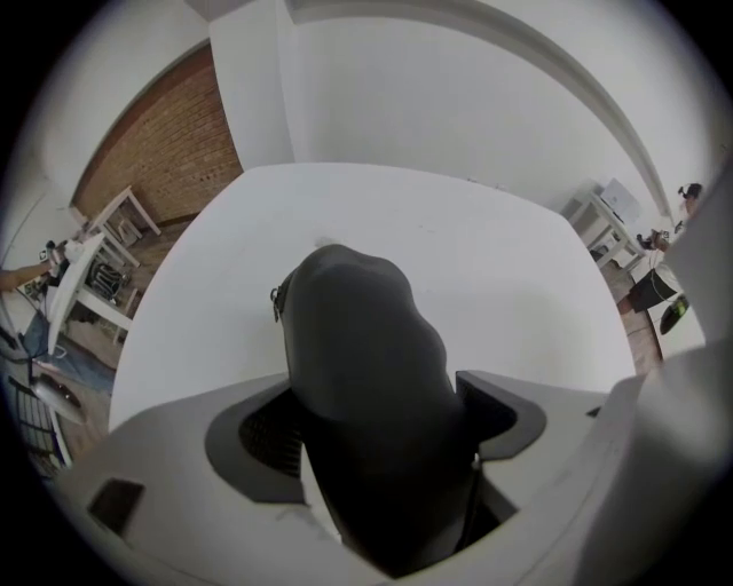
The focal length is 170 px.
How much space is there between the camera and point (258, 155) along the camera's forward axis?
729mm

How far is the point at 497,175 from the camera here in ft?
3.018

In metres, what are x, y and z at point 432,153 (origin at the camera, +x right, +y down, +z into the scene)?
(0.366, -0.846, 0.875)

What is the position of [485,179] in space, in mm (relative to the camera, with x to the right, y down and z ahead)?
(786, -783, 965)

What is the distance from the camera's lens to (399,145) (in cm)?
85.1

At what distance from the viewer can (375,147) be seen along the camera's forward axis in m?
0.865

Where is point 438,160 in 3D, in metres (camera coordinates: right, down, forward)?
(0.413, -0.826, 0.910)

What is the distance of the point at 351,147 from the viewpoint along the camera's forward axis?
2.839ft

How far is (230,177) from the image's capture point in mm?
930

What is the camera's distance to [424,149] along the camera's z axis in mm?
857

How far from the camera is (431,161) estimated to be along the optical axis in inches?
36.40

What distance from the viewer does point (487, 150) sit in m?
0.789
